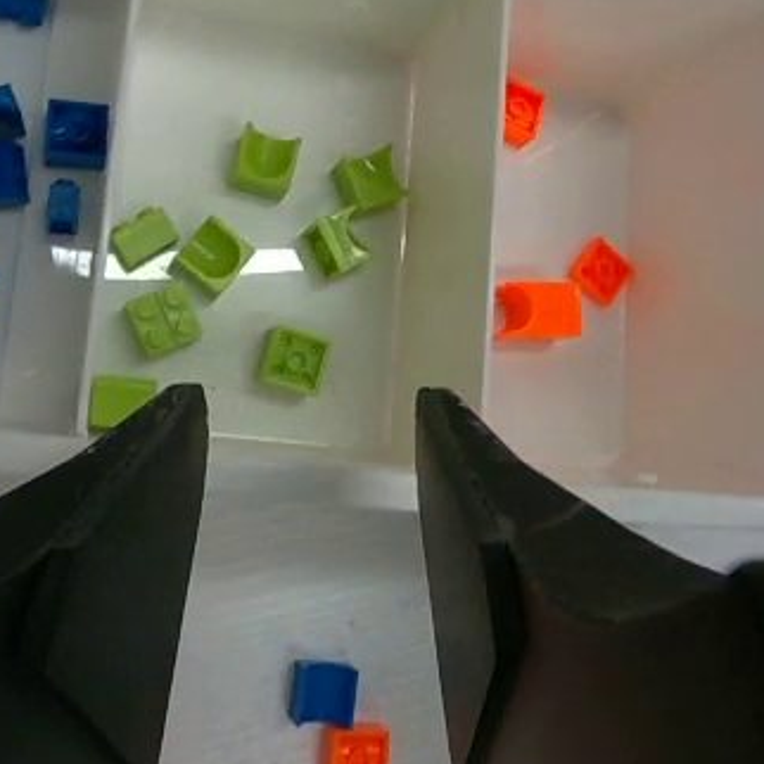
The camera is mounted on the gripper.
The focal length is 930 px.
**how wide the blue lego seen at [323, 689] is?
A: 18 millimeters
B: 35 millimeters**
A

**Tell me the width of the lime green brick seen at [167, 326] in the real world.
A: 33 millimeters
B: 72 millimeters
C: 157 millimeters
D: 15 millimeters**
D

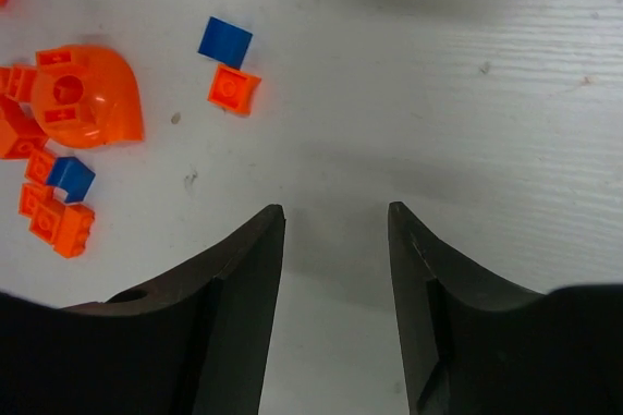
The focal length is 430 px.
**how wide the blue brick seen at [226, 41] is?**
18 millimeters

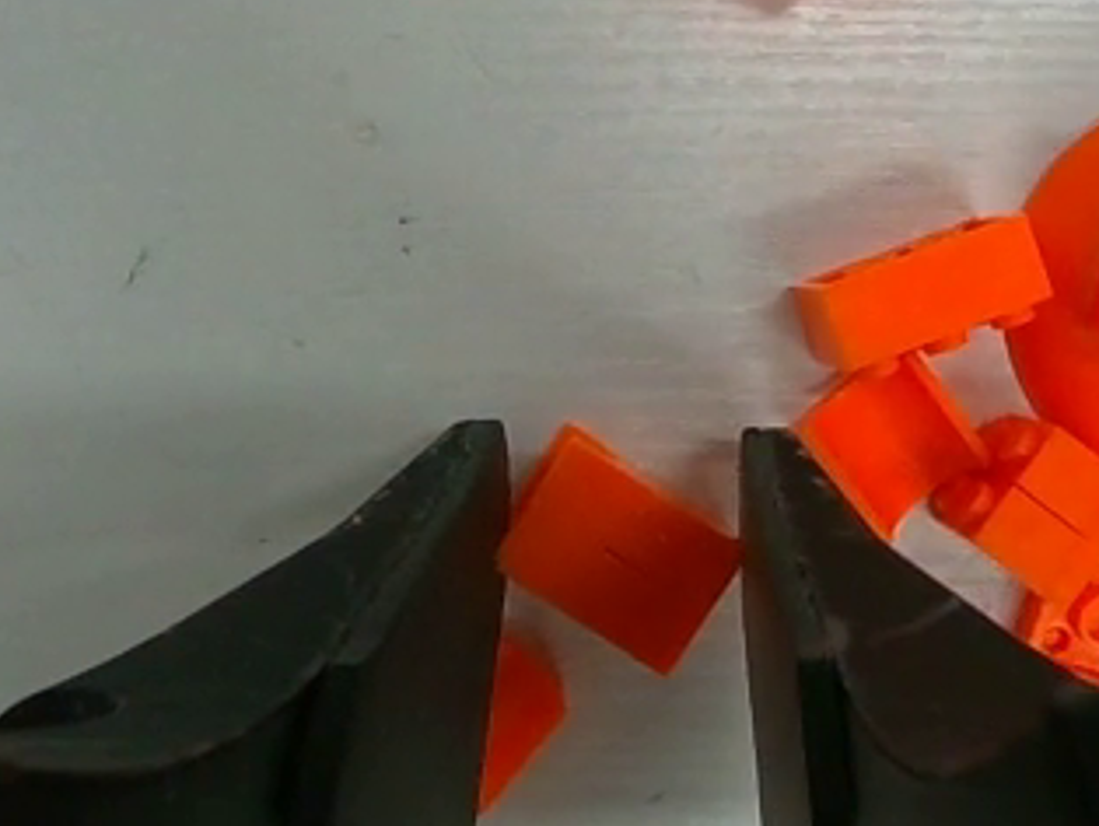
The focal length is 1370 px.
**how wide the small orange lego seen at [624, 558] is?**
16 millimeters

